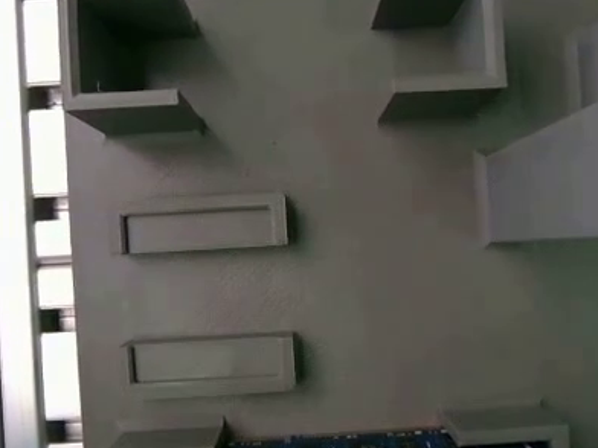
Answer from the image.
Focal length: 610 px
Measured from the camera, point 449,66 is 20.9 centimeters away.
The estimated depth of point 357,220 from the camera is 20.9 centimeters.
The estimated depth of point 247,395 from the camera is 20.7 centimeters.
Point 344,439 lies at roughly 20.2 centimeters from the camera.
The estimated depth of point 40,67 from the camera is 21.8 centimeters.
The distance from the camera to point 43,311 is 21.7 centimeters.
